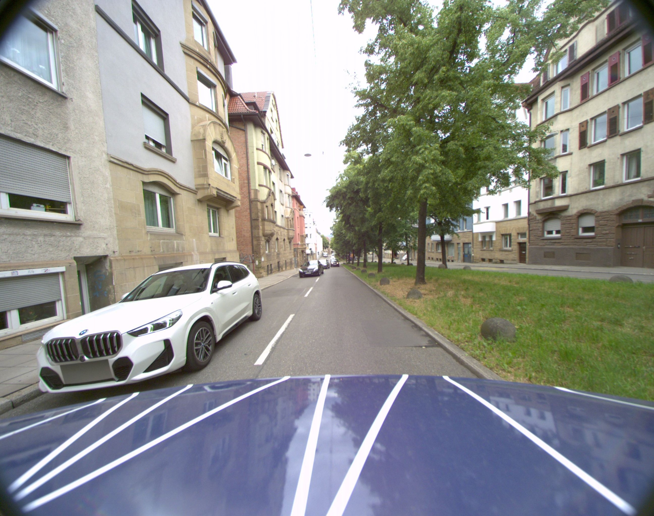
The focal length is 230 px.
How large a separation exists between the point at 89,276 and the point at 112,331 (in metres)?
5.73

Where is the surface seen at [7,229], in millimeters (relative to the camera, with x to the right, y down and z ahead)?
(-6538, -641, 4678)

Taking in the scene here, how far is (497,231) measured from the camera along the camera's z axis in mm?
25598

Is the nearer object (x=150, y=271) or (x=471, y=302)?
(x=471, y=302)

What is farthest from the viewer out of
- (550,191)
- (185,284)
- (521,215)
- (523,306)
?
(521,215)

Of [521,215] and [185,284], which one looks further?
[521,215]

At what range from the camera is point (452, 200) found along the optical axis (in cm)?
878

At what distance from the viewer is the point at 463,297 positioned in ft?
22.9

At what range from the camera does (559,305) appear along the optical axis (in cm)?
521

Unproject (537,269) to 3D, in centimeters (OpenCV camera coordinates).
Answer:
(1635, 67, 1795)

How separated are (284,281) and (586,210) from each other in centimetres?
2288

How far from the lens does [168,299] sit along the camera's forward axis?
505 cm

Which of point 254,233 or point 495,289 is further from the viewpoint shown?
point 254,233

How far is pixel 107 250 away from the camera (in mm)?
6761

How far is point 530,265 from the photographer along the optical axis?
21311 mm

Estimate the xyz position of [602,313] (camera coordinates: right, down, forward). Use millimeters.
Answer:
(5274, 1026, 4424)

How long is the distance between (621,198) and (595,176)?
2836 mm

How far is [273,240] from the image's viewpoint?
25356 mm

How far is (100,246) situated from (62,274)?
1.26 meters

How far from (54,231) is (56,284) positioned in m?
1.28

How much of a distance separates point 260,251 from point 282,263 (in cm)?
833

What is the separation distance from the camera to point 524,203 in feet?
71.8

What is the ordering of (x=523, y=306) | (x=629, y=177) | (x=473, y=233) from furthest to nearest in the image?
(x=473, y=233) > (x=629, y=177) > (x=523, y=306)
